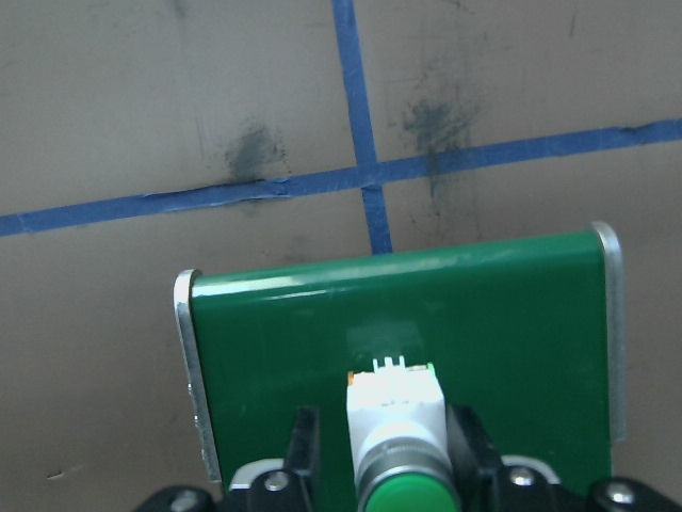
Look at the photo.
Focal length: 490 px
farther object (the point at (661, 92) | the point at (409, 456)): The point at (661, 92).
camera-to-point at (383, 184) distance: 24.0 centimeters.
distance camera to the point at (438, 102): 23.4 centimeters.
